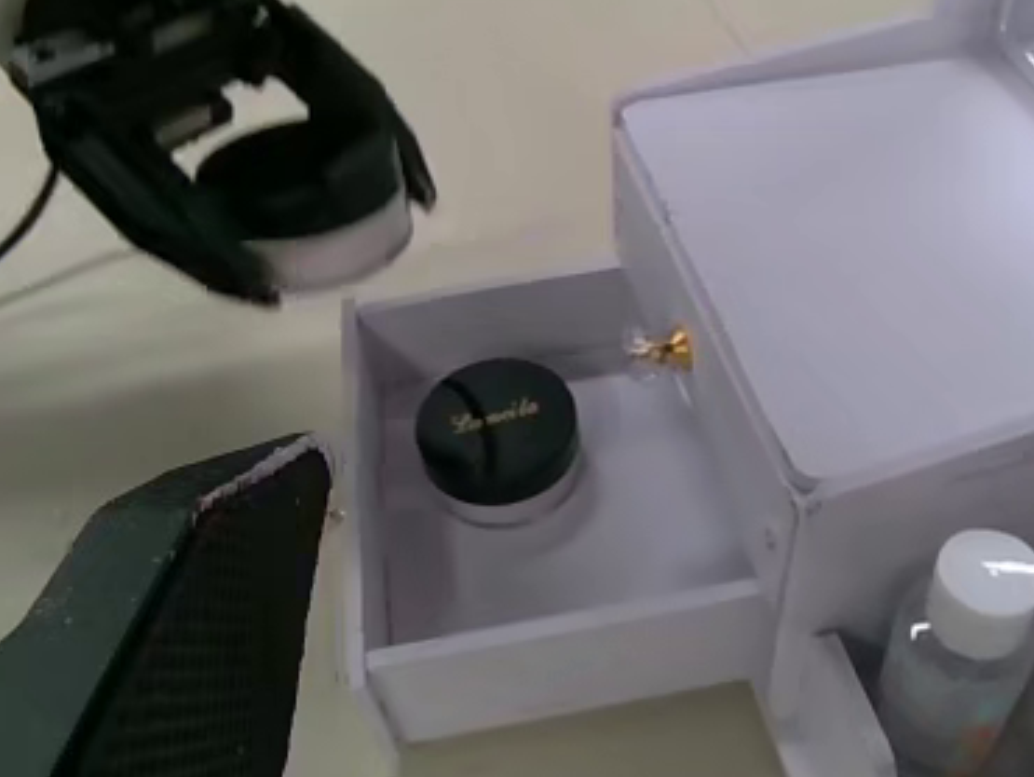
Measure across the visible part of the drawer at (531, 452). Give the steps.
Actual size ≈ 14.1 cm
Edge pixels: (506, 287), (571, 710)
Apparent size = √((571 - 506)² + (710 - 287)²) = 428 px
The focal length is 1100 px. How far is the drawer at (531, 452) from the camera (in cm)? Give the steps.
Distance from the camera = focal length × actual size / apparent size = 1100 × 14.1 / 428 = 36.2 cm
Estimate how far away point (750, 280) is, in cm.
30.6
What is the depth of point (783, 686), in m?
0.30
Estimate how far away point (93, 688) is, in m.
0.06
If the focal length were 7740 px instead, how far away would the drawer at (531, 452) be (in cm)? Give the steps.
Distance from the camera = focal length × actual size / apparent size = 7740 × 14.1 / 428 = 255.0 cm
